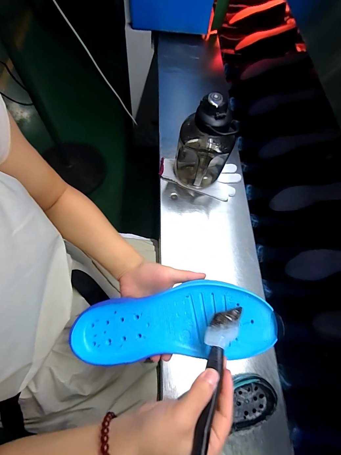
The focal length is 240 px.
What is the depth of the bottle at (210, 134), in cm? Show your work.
Edges: (226, 99), (183, 184)
Real size ~ 22.6 cm
Apparent size = sqrt((226 - 183)**2 + (184 - 99)**2) = 95 px
Distance = focal length * real size / apparent size = 240 * 22.6 / 95 = 57.1 cm
